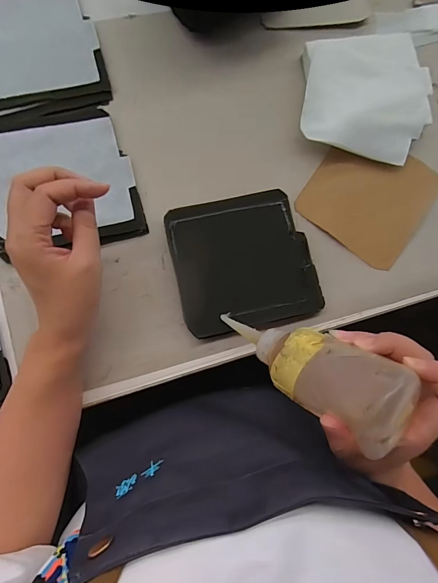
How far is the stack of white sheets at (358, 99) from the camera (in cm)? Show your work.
Edge pixels: (392, 33), (392, 165)
Real size ≈ 14.5 cm
Size in pixels = 165 − 33 = 132 px
Focal length ≈ 350 px
Distance = focal length × real size ÷ size in pixels = 350 × 14.5 ÷ 132 = 38.4 cm
